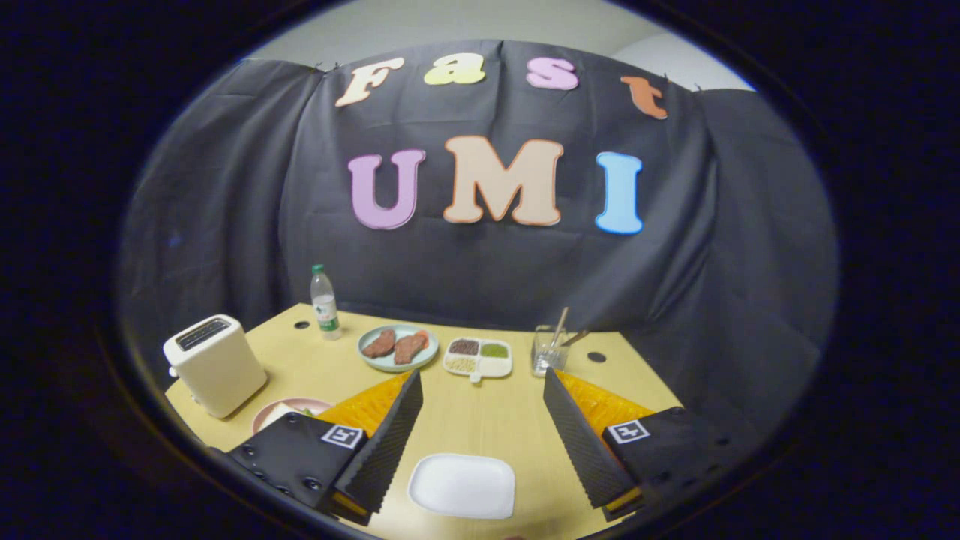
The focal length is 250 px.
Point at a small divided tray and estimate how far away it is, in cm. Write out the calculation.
Location: (475, 358)
Opposite edges: (444, 356), (512, 363)
Span in pixels = sqrt((512 - 444)^2 + (363 - 356)^2) = 68 px
Real span: about 16.0 cm
Depth = focal length * real span / span in pixels = 250 * 16.0 / 68 = 58.8 cm
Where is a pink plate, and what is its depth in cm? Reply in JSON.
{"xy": [318, 406], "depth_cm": 30.5}
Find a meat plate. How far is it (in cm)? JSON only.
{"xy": [405, 331], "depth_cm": 65.2}
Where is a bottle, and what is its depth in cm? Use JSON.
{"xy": [321, 287], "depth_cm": 53.5}
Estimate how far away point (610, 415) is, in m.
0.081
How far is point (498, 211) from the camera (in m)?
0.638
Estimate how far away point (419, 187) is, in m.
0.642
